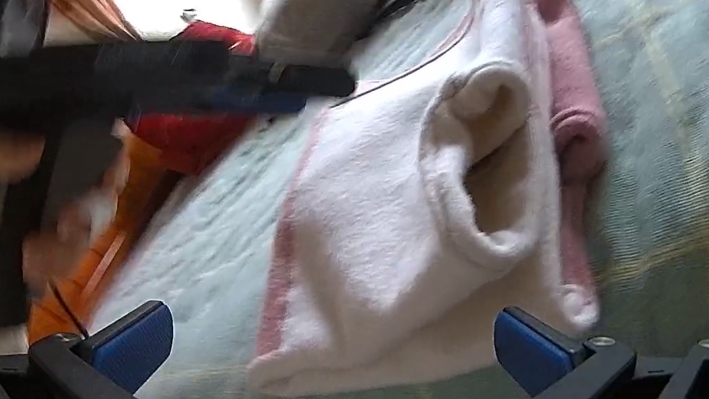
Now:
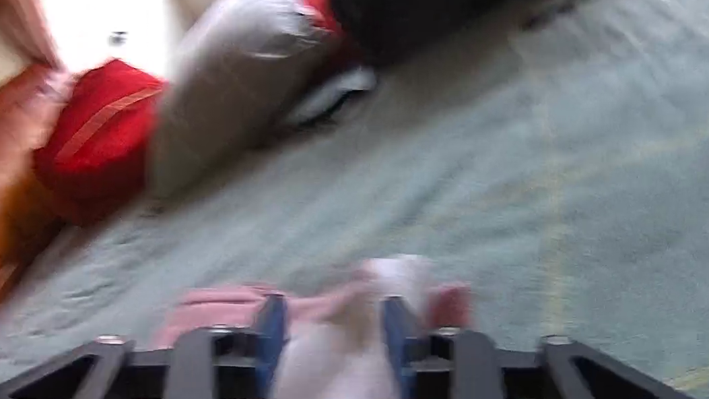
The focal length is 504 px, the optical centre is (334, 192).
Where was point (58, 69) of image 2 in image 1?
hidden
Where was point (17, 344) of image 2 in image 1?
[153, 267]
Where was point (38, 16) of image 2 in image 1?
[110, 3]
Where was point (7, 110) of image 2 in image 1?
hidden
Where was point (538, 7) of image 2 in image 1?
out of view
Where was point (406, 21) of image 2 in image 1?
out of view
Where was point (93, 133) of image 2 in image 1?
hidden
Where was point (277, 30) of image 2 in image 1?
out of view
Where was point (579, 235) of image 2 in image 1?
out of view
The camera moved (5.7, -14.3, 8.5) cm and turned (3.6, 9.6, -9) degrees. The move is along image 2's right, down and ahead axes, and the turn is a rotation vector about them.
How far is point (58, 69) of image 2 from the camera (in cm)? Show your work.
Match in image 1: hidden, so can't triangulate
Depth by eye ≈ 174.5 cm
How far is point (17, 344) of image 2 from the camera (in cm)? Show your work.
Match in image 1: (153, 267)
Lens distortion: too large to triangulate
Depth by eye ≈ 74.5 cm
